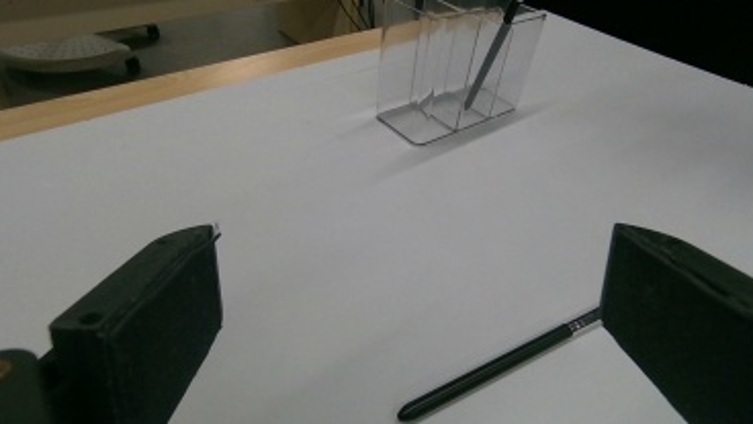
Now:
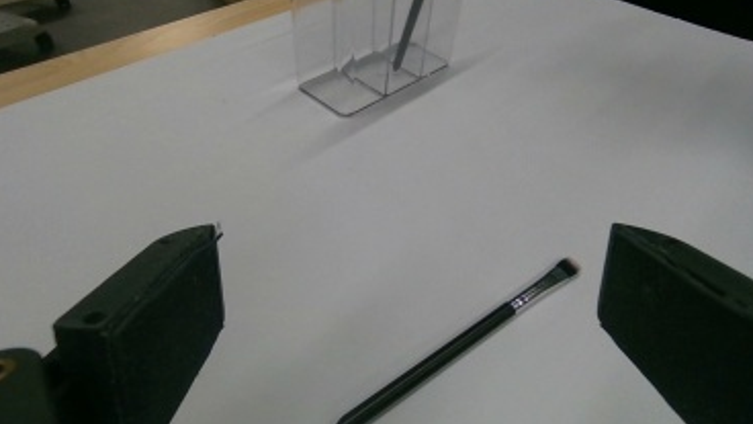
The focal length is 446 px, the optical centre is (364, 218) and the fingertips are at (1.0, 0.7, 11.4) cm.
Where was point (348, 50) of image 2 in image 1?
[427, 87]
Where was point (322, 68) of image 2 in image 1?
[400, 101]
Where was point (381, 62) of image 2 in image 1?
[453, 101]
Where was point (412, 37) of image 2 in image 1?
[484, 82]
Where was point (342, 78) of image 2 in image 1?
[418, 112]
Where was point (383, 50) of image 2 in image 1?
[456, 90]
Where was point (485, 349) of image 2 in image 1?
[543, 362]
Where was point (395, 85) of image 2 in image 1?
[465, 122]
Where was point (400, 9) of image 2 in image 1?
[477, 54]
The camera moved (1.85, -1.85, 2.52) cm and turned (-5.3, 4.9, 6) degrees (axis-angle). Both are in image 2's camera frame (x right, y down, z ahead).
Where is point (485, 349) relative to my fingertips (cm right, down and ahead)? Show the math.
In image 1: (543, 362)
Lens distortion: small
With the camera's turn undone = (543, 362) rotated by (5.3, -4.9, -6) degrees = (508, 298)
Disparity in y = 298 − 349 = -51 px
Pixels from centre = 298 − 218 = 80 px
Depth = (focal length × move down − pixels from centre × move ahead) ÷ disparity = (446 × (-1.85) − 80 × 2.52) ÷ (-51) = (-825.1 − 201.6) ÷ (-51) = -1026.7 ÷ (-51) = 20.1 cm
Right of the camera = (x − centre x) × depth ÷ focal length = (485 − 364) × 20.1 ÷ 446 = 5.5 cm
Down from the camera = (y − centre y) × depth ÷ focal length = (349 − 218) × 20.1 ÷ 446 = 5.9 cm
From the fingertips = (right, down, depth) − fingertips = (5.5, 5.9, 20.1) − (1.0, 0.7, 11.4) = (4.5, 5.2, 8.7) cm
Between the fingers? no
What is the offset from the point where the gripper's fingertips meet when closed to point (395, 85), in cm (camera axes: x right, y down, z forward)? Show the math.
In image 1: (465, 122)
Lens distortion: small
With the camera's turn undone = (465, 122) rotated by (5.3, -4.9, -6) degrees = (415, 71)
Disparity in x = 415 − 395 = 20 px
Pixels from centre = 415 − 364 = 51 px
Depth = (focal length × move right − pixels from centre × move ahead) ÷ disparity = (446 × 1.85 − 51 × 2.52) ÷ 20 = (825.1 − 128.52) ÷ 20 = 696.58 ÷ 20 = 34.8 cm
Right of the camera = (x − centre x) × depth ÷ focal length = (395 − 364) × 34.8 ÷ 446 = 2.4 cm
Down from the camera = (y − centre y) × depth ÷ focal length = (85 − 218) × 34.8 ÷ 446 = -10.4 cm
From the fingertips = (right, down, depth) − fingertips = (2.4, -10.4, 34.8) − (1.0, 0.7, 11.4) = (1.4, -11.1, 23.4) cm
Between the fingers? no
